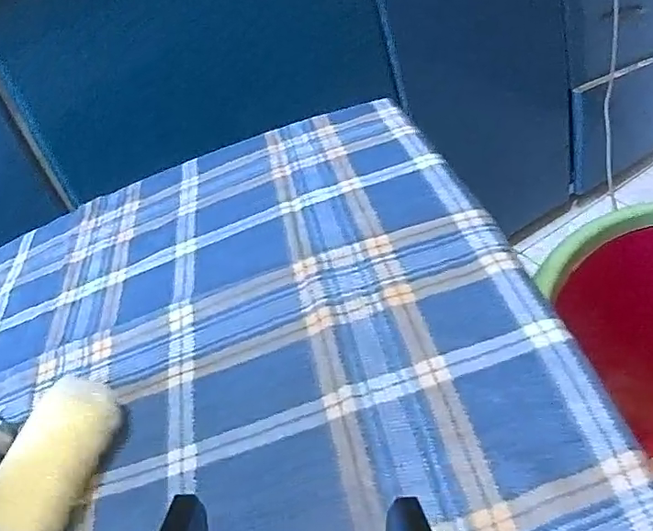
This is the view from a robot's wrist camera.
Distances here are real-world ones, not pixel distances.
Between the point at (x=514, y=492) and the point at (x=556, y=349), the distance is 63 mm.
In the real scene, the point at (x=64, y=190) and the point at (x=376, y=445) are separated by 549 mm, point to point.
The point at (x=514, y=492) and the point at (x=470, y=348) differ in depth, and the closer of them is the point at (x=514, y=492).
